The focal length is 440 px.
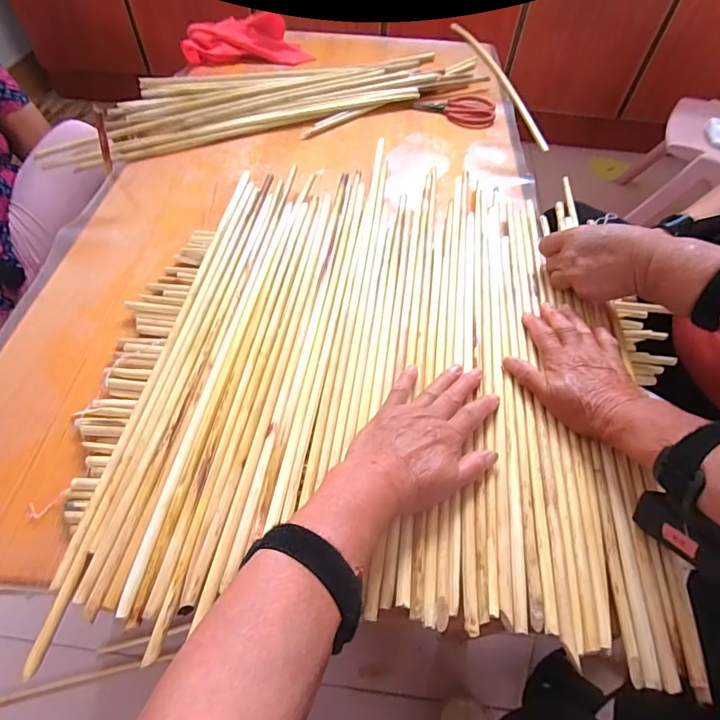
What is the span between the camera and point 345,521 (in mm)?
271

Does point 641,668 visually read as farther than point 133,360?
No

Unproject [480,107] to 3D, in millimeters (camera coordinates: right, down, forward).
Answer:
(202, -423, 745)

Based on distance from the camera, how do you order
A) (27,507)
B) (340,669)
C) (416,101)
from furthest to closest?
(416,101), (340,669), (27,507)

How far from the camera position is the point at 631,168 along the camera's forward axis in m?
1.295

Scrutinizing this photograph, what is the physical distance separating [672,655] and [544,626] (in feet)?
0.269

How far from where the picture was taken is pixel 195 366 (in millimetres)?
417

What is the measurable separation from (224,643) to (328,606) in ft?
0.178

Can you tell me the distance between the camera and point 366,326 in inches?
18.05

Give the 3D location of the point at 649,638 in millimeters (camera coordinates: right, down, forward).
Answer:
(198, 190, 304)

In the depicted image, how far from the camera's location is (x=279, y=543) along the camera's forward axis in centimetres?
24.3

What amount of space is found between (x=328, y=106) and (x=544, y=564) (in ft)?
2.301

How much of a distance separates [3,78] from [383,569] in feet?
3.063

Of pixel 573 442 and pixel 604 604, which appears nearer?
pixel 604 604

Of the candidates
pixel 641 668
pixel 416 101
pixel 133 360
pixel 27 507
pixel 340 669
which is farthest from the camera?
pixel 416 101

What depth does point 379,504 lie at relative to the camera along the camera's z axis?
0.299m

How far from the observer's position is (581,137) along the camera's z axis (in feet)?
4.642

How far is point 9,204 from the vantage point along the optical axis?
0.716m

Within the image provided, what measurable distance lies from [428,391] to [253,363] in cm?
16.7

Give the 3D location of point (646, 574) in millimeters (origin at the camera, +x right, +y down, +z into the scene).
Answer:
(210, 157, 327)

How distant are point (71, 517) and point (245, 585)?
215 millimetres

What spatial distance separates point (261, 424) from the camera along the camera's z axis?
1.267ft

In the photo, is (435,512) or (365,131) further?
(365,131)
